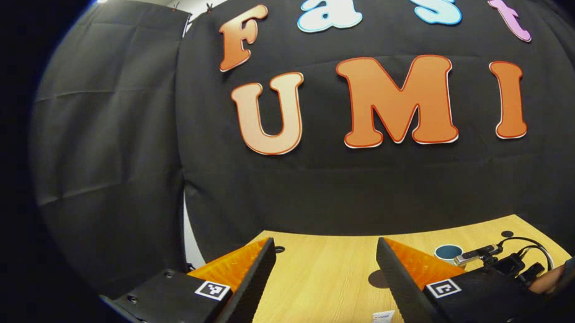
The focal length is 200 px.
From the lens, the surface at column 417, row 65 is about 43.1cm away.
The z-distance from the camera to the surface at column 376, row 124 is 54.2cm.
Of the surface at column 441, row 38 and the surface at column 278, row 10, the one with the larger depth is the surface at column 278, row 10.
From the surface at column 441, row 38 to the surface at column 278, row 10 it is 61.8cm.
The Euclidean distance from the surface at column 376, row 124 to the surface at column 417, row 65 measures 25.5cm.
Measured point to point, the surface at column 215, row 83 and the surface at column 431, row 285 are 94.9cm apart.
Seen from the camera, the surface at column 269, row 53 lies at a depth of 63.8cm.
